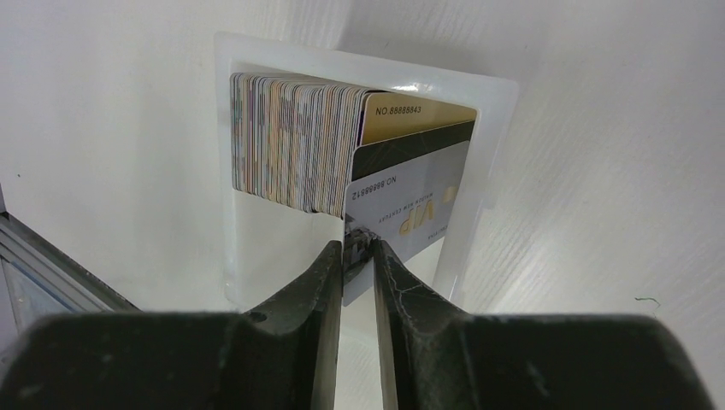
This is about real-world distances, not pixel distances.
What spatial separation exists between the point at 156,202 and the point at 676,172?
367mm

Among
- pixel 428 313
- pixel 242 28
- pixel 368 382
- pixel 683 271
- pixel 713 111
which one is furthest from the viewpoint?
pixel 368 382

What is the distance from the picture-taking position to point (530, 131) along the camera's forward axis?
0.18m

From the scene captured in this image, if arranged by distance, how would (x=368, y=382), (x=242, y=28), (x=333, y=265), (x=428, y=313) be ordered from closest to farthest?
(x=428, y=313) → (x=333, y=265) → (x=242, y=28) → (x=368, y=382)

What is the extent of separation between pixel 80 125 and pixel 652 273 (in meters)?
0.45

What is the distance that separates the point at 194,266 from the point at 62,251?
235 mm

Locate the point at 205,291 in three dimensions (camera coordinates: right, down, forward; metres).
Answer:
(-0.148, 0.082, 0.352)

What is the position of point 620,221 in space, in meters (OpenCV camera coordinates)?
(0.128, 0.008, 0.181)

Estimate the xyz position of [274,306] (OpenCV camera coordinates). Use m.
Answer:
(-0.019, 0.022, 0.082)

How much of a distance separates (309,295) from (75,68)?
1.147 ft

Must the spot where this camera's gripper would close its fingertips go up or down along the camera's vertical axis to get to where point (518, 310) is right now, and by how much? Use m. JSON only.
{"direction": "down", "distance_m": 0.046}

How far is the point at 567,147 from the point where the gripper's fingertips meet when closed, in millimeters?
116

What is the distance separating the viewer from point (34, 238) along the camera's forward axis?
47.6 cm

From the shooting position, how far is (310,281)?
0.10 meters

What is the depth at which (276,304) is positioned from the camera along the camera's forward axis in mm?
83

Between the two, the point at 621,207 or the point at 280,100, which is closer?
the point at 280,100

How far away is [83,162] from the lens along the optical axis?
35.9 cm

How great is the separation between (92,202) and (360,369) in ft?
1.04

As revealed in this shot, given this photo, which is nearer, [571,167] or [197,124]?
[571,167]

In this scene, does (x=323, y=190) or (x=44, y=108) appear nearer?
(x=323, y=190)

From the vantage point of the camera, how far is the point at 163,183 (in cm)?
31.9

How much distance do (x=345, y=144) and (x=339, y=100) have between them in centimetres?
1.4

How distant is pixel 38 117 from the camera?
1.193 ft

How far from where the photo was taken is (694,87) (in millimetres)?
151

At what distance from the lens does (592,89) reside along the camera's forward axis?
16.6 cm

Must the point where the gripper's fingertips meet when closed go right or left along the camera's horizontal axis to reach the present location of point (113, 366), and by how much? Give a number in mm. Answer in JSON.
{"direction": "left", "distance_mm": 20}

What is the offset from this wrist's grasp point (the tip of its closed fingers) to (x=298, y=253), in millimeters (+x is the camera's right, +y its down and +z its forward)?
(-45, 19, 129)
